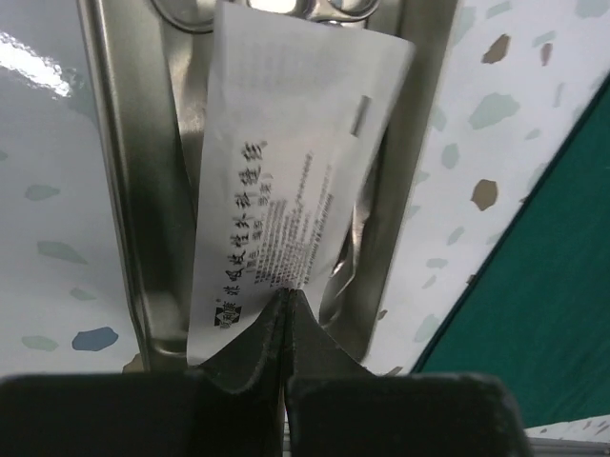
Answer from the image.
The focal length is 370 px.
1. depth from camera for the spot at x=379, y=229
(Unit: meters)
0.159 m
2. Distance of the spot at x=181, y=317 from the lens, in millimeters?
149 mm
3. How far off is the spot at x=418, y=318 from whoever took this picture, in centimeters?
20.8 cm
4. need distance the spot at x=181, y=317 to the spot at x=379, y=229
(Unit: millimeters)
89 mm
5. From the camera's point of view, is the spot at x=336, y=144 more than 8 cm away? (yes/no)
yes
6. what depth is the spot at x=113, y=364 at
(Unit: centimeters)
15.0 cm
